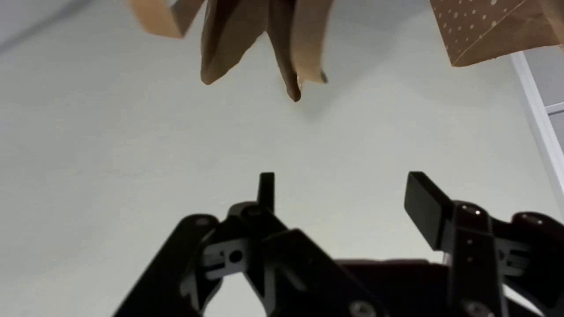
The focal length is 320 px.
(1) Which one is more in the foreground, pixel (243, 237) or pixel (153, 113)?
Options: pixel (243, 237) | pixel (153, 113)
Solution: pixel (243, 237)
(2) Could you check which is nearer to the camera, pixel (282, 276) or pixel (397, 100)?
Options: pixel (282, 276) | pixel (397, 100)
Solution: pixel (282, 276)
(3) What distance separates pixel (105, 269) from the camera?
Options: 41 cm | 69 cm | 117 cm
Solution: 41 cm
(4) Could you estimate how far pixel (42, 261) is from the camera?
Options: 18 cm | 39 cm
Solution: 39 cm
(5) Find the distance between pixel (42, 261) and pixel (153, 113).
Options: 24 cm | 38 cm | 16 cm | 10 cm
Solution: 24 cm
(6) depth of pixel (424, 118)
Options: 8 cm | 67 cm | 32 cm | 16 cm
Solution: 67 cm
